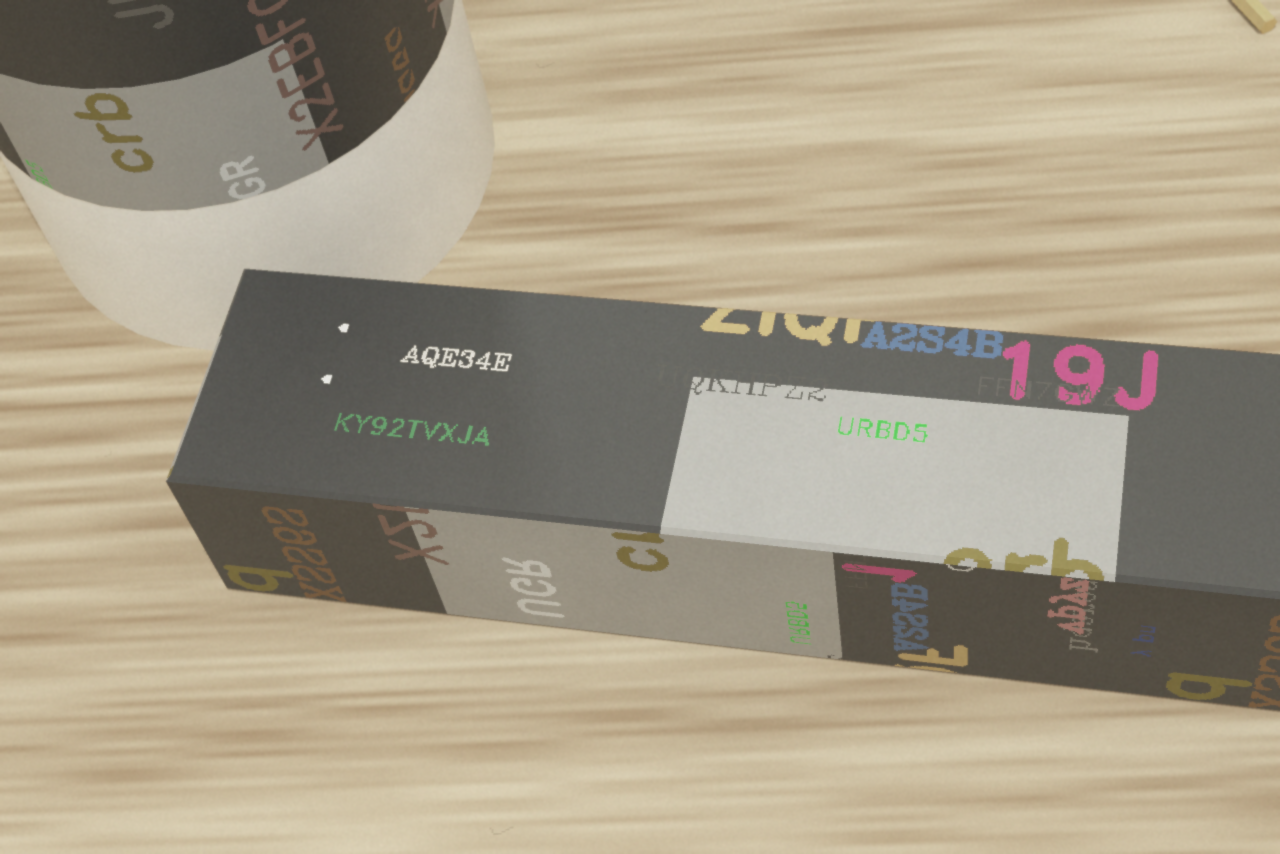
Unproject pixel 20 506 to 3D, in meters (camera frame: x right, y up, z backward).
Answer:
(-0.109, -0.014, -0.373)

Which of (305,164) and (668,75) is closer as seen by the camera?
(305,164)

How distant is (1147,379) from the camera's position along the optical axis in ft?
1.040

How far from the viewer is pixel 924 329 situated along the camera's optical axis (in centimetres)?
32.7

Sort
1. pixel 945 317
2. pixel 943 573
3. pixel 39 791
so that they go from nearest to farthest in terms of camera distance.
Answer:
pixel 943 573 < pixel 39 791 < pixel 945 317

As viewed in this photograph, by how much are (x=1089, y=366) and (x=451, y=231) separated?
128 millimetres

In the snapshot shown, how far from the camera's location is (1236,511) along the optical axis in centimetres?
30.3

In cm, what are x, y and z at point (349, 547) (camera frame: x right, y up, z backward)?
(-4.6, -1.9, -33.6)

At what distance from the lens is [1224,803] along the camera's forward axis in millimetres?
316

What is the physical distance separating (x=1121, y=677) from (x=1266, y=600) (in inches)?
1.32

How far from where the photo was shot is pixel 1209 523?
0.302 meters

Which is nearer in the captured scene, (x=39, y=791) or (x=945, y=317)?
(x=39, y=791)

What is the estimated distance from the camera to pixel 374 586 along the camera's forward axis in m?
0.346

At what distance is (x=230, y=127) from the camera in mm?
339

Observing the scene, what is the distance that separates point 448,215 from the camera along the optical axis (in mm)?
388

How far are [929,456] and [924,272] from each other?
7.1cm

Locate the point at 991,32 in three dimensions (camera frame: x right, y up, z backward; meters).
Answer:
(0.068, 0.076, -0.407)

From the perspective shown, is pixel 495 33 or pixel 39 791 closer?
pixel 39 791

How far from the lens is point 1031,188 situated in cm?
38.5

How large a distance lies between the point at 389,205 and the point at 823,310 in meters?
0.079

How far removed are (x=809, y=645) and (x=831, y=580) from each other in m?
0.022

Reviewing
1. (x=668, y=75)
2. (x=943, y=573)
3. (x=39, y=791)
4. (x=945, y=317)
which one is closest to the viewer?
(x=943, y=573)

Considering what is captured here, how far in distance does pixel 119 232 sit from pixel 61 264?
0.042 metres
